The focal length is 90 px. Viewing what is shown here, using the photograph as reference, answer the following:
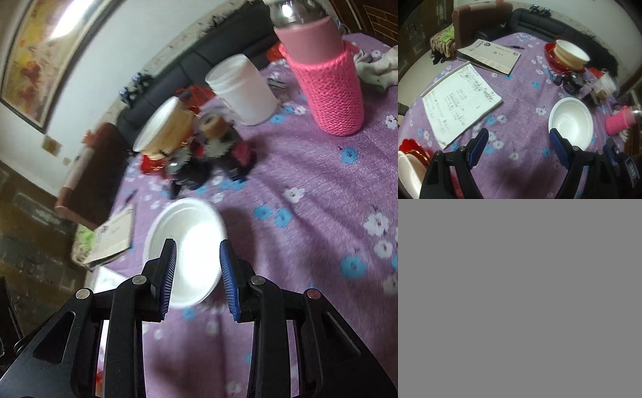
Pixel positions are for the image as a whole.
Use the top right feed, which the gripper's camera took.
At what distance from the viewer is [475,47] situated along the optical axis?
27.4cm

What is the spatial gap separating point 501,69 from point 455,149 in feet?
0.780

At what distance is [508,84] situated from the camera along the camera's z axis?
247 millimetres

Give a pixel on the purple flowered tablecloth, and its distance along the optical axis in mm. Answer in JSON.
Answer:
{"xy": [523, 107], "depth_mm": 223}

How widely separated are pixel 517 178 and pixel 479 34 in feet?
4.224

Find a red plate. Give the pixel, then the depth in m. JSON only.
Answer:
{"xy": [550, 53], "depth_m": 0.305}

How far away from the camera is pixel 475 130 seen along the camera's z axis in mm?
178

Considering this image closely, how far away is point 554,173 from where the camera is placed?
159mm

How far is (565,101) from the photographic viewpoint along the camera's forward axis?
19.1cm

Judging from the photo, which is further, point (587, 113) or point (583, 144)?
point (587, 113)

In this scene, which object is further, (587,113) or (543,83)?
(543,83)

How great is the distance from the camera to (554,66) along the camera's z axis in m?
0.307

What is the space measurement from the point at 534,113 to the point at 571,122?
0.103 m

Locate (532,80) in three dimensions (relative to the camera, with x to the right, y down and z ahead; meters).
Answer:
(0.041, -0.067, 0.271)

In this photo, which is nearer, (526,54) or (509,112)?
(509,112)

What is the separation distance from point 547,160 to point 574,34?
1.336 m

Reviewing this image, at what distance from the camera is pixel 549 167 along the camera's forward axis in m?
0.166

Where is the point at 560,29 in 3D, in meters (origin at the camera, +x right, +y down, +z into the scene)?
(0.524, -0.928, 0.823)

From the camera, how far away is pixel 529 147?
18.3 cm

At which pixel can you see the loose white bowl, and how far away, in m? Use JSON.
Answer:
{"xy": [571, 122], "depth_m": 0.215}
